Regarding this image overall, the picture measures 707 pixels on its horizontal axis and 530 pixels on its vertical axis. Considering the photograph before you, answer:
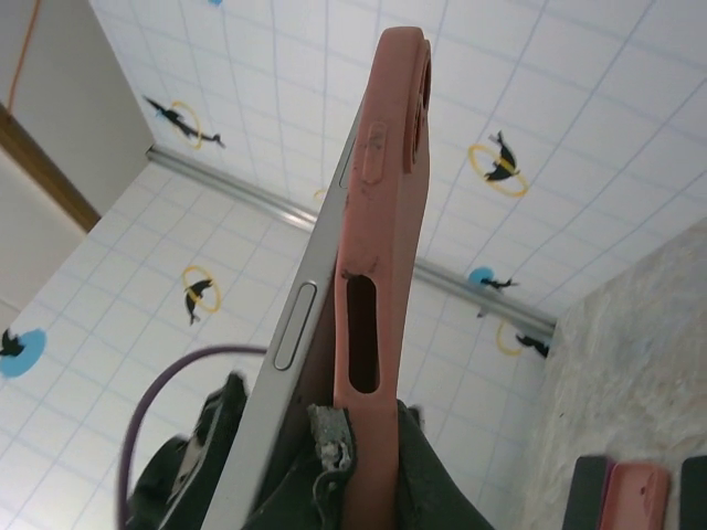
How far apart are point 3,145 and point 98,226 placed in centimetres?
119.9

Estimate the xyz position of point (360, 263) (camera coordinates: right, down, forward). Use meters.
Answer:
(0.001, 0.000, 0.084)

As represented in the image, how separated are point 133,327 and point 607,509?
2.626 ft

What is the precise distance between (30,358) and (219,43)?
657 mm

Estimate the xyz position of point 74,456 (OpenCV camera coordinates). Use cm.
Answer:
(-48.3, 32.6, 72.9)

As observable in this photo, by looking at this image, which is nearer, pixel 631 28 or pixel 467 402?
pixel 631 28

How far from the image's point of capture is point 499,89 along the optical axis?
508 millimetres

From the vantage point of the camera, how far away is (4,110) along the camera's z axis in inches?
63.62

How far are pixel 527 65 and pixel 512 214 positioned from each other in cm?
25.6

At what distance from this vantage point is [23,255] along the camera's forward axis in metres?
2.015

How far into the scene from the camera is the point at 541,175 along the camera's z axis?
23.01 inches

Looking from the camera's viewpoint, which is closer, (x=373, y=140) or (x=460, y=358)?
(x=373, y=140)

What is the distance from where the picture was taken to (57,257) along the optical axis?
217.5 cm

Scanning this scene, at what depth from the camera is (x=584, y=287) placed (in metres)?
0.743

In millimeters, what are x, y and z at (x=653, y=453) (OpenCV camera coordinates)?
(288, 183, 417)

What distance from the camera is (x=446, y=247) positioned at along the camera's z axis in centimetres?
83.2

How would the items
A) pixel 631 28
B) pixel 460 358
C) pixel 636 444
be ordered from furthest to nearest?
pixel 460 358 > pixel 636 444 > pixel 631 28

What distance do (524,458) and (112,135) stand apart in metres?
2.193

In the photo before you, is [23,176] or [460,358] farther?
[23,176]

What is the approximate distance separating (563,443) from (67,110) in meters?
2.142

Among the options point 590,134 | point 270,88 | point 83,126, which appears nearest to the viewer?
point 590,134

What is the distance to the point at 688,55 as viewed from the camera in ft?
1.290

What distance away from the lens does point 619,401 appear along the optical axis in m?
0.510
